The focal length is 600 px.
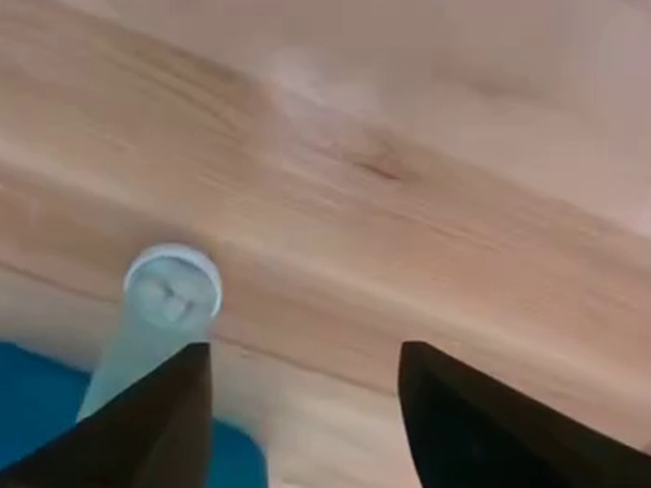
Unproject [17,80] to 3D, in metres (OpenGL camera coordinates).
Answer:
(-0.073, 0.039, -0.136)

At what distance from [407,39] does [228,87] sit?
1.62 inches

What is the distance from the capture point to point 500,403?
0.08 m

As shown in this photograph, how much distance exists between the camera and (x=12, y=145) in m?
0.14

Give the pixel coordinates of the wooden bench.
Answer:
(496, 148)

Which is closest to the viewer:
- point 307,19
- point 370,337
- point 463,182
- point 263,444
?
point 307,19

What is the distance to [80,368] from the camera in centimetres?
18.3

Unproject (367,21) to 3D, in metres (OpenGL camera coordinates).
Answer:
(0.009, 0.048, -0.132)

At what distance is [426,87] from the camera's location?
14.0cm

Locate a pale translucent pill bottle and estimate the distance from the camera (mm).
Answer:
(156,305), 163 mm

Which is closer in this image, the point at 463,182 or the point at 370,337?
the point at 463,182

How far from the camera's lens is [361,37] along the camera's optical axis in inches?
5.27

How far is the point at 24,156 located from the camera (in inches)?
5.75

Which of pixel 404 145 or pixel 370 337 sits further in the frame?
pixel 370 337

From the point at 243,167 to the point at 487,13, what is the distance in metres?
0.06

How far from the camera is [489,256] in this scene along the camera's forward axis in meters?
0.16

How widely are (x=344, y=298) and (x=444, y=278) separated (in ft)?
0.09

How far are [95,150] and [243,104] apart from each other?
4.0 centimetres

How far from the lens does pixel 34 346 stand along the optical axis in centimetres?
17.9
